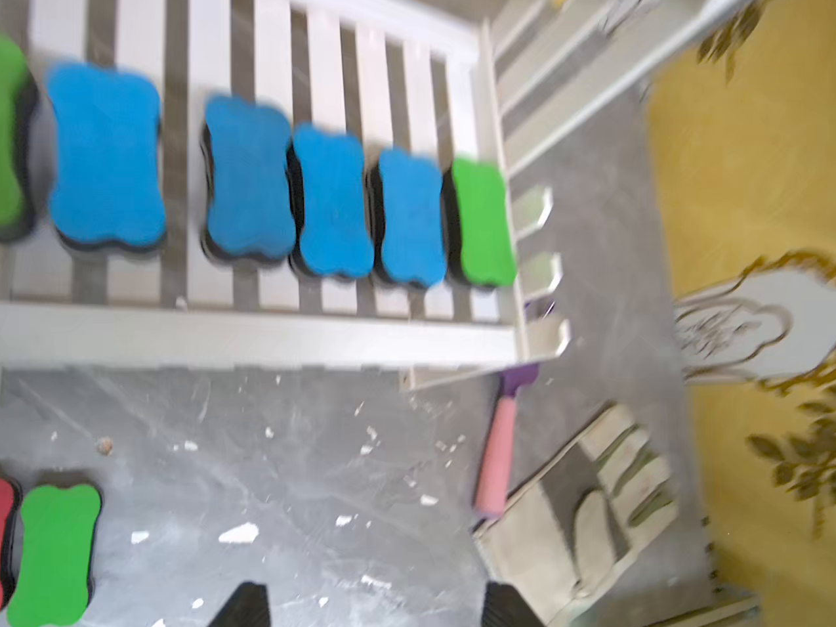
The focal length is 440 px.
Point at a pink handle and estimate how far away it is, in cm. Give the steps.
Location: (499, 452)
Endpoints: (488, 517), (507, 397)
Size in the image = sqrt((507 - 488)**2 + (517 - 397)**2) = 121 px
Real size ~ 10.4 cm
Distance = focal length * real size / size in the image = 440 * 10.4 / 121 = 37.8 cm
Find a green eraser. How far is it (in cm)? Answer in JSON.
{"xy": [56, 512], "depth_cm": 25.3}
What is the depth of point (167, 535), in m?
0.289
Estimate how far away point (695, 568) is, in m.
0.511
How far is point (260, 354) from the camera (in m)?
0.196
